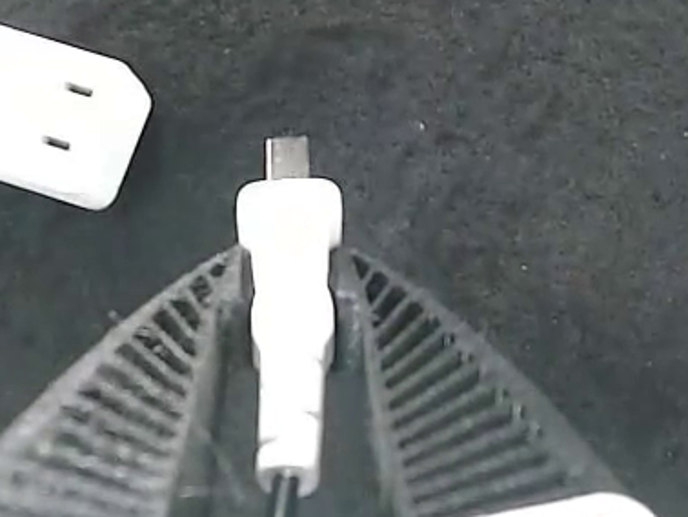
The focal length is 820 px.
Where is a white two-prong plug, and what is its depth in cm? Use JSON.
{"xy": [288, 290], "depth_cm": 12.2}
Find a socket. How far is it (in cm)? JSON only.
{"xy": [8, 108], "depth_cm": 17.0}
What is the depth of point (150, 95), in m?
0.191
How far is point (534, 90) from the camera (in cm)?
19.1
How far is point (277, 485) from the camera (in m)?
0.109
